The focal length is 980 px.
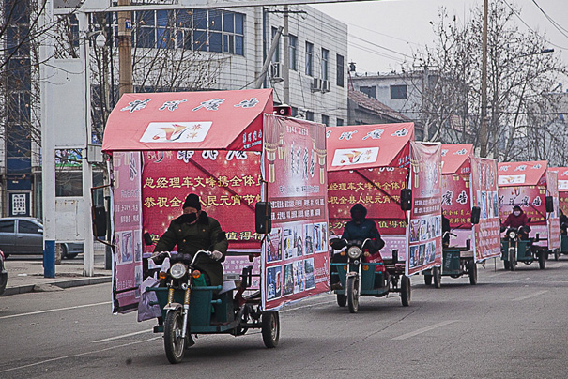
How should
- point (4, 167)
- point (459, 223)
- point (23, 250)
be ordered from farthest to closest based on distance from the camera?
1. point (4, 167)
2. point (23, 250)
3. point (459, 223)

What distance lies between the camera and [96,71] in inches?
1360

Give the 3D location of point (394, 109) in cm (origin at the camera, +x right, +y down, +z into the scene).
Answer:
(859, -623, 7601)

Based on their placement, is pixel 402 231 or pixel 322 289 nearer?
pixel 322 289

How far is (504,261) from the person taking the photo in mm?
32524

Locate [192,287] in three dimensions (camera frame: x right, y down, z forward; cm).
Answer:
(-106, 114, 1147)

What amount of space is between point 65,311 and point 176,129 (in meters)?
7.35

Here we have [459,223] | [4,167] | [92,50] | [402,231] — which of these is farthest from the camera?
[4,167]

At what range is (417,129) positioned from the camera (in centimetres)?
6836

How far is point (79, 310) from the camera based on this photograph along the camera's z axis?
61.2 ft

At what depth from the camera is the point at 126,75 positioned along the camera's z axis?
22858 mm

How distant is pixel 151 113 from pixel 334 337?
4.05 metres

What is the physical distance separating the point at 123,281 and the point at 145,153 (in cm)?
217

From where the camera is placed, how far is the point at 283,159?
12926mm

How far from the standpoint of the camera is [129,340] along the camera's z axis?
13750 millimetres

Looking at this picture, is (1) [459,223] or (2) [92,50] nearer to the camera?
(1) [459,223]

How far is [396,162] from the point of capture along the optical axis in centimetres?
1895

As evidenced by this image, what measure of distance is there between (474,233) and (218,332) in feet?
48.7

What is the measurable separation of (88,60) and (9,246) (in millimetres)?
14663

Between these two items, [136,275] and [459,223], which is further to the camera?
[459,223]

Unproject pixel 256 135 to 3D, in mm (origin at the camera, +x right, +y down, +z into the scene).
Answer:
(-337, -669, 12175)

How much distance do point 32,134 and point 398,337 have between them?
30587mm

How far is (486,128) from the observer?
44919mm
